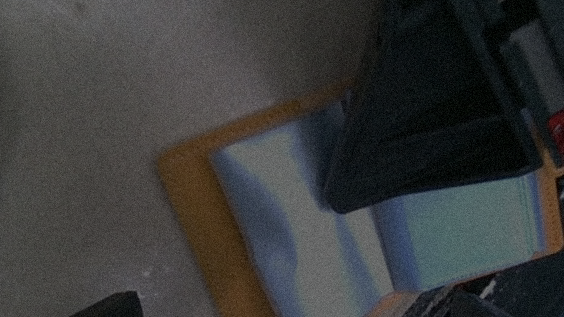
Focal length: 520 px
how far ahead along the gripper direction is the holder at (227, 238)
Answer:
1.9 inches.
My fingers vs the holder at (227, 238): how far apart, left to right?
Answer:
Left by 1.1 inches.
